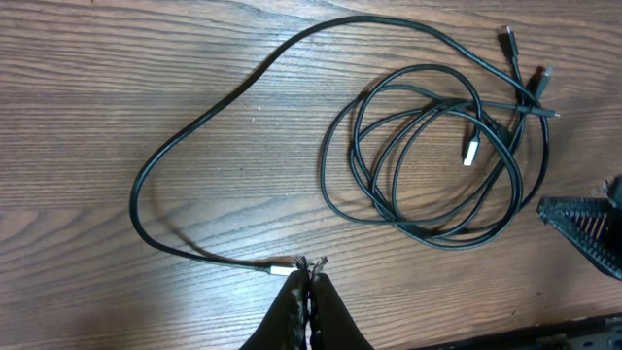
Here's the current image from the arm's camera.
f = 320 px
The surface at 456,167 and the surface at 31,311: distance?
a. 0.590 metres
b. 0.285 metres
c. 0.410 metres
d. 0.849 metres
c.
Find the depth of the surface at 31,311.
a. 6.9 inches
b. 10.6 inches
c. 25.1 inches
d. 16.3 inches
b.
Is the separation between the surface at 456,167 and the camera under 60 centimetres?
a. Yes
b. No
a.
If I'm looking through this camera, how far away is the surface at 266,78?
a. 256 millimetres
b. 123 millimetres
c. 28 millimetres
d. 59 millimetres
a.
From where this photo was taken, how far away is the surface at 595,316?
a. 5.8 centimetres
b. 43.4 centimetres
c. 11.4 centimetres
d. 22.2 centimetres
b.
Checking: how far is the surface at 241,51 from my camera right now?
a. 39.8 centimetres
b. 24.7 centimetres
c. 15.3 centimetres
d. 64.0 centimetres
b.
